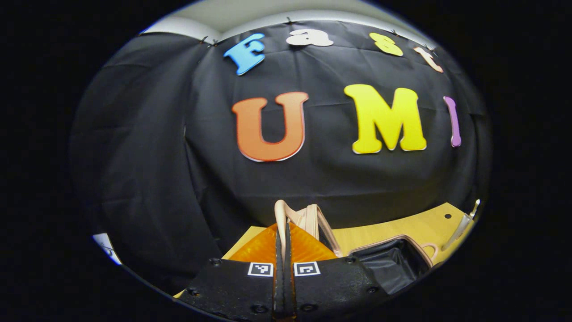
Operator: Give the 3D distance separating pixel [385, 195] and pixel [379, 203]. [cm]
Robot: 4.4 centimetres
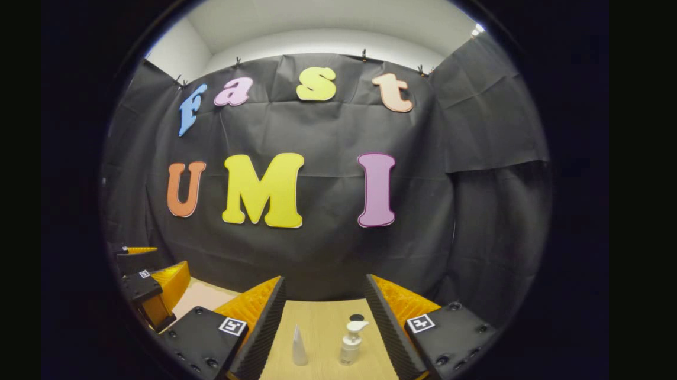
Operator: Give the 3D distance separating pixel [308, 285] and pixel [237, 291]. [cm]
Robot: 35.9 centimetres
